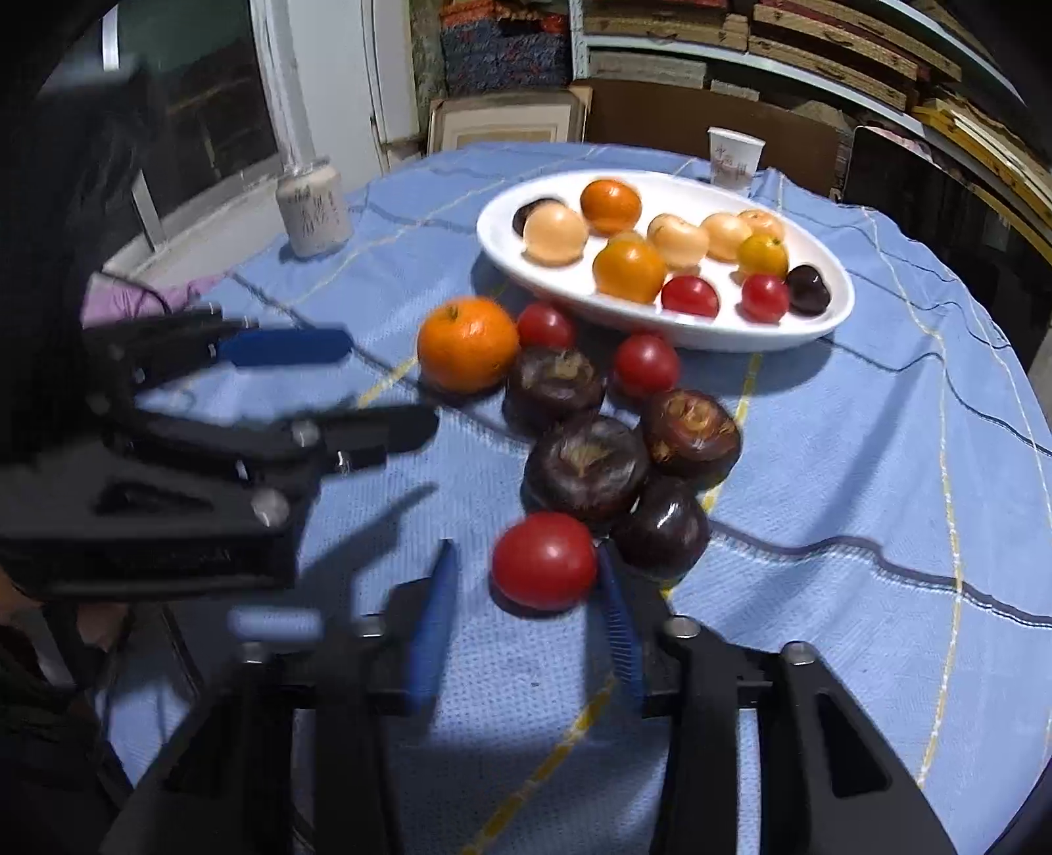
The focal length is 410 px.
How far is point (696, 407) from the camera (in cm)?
14.6
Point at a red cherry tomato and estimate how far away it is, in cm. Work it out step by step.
Pixel: (542, 565)
Edge pixels: (492, 554), (596, 567)
Size in pixels = √((596 − 492)² + (567 − 554)²) = 105 px
Actual size ≈ 3.0 cm
Depth = focal length × actual size ÷ size in pixels = 410 × 3.0 ÷ 105 = 11.7 cm
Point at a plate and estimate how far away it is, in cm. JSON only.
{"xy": [692, 200], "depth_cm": 29.2}
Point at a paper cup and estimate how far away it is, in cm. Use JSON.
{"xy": [732, 152], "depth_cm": 34.1}
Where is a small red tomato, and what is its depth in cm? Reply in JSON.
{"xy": [692, 295], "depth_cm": 17.4}
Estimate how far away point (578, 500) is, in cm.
12.5
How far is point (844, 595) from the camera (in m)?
0.105
